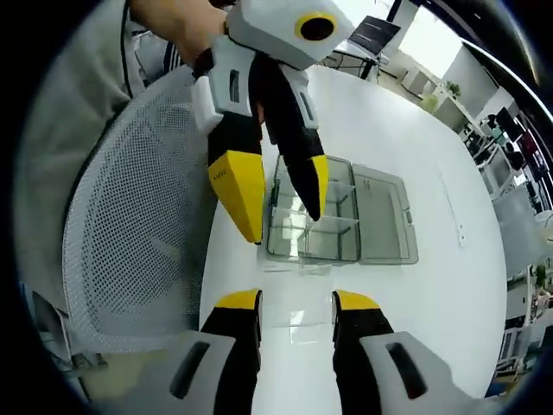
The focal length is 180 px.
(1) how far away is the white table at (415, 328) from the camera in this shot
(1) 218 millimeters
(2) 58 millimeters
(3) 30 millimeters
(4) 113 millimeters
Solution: 1
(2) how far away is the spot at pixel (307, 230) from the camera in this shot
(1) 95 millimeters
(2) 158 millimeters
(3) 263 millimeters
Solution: 3
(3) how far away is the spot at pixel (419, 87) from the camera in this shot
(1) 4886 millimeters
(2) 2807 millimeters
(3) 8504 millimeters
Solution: 2
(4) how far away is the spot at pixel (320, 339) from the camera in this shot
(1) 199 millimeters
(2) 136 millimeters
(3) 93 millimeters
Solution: 1
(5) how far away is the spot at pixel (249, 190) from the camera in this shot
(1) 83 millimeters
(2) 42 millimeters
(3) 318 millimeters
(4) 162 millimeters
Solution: 1
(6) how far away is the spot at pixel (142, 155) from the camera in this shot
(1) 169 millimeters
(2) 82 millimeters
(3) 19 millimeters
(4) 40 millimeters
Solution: 1
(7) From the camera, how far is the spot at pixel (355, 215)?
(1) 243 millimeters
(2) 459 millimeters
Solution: 1
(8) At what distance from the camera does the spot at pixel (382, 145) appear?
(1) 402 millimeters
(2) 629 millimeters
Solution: 1
